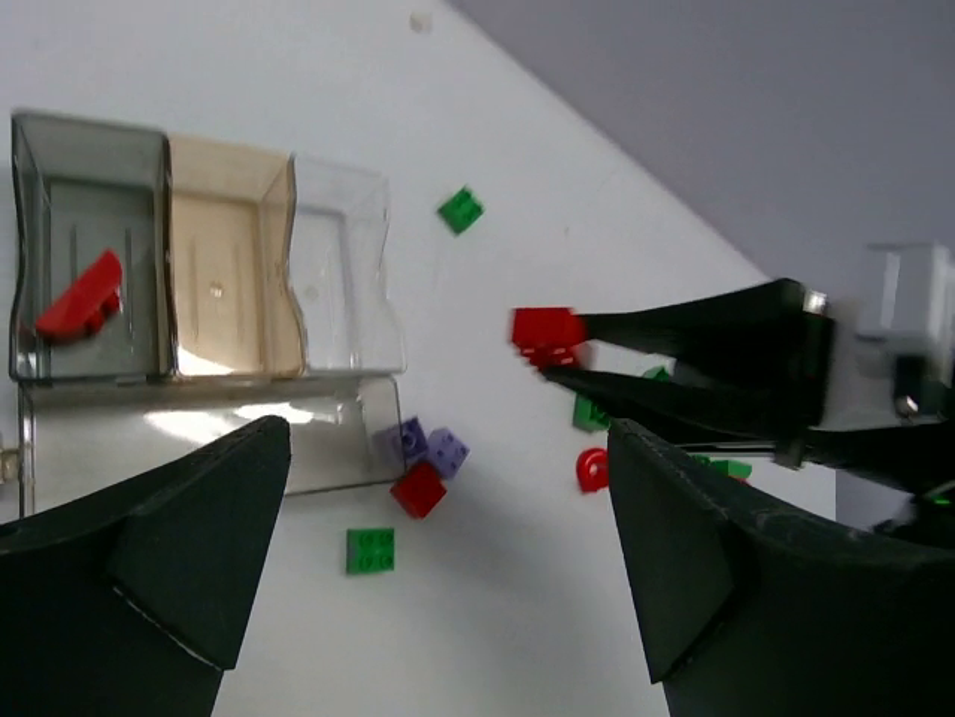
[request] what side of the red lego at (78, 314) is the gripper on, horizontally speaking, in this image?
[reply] right
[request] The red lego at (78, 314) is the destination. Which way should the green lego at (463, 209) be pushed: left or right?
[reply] left
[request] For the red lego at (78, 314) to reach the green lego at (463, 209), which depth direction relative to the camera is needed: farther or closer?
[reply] farther
